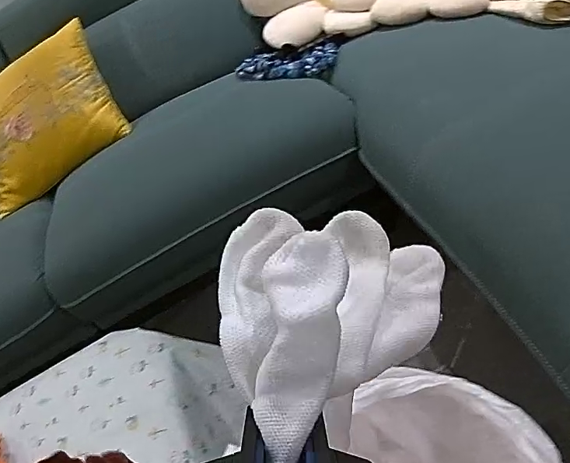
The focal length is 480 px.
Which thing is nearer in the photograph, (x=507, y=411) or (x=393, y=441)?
(x=507, y=411)

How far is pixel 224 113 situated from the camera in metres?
1.038

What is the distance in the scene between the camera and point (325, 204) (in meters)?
1.015

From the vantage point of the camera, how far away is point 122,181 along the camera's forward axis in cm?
99.2

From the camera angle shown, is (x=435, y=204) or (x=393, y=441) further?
(x=435, y=204)

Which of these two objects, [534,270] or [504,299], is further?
[504,299]

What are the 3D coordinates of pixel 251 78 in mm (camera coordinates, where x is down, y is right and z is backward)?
(-373, -80, -1136)

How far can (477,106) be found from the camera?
0.732m

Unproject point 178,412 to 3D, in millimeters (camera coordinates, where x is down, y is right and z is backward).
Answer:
(175, -105, -441)

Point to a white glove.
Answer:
(321, 301)

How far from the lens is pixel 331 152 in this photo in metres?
0.937

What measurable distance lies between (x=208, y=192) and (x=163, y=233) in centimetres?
11.7

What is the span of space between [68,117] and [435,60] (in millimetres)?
872

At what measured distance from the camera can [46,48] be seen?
1.152 metres

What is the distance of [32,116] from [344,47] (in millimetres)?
808

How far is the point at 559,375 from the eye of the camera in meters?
0.463

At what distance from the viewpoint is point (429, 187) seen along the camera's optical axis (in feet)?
2.294

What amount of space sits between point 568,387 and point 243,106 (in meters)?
0.829
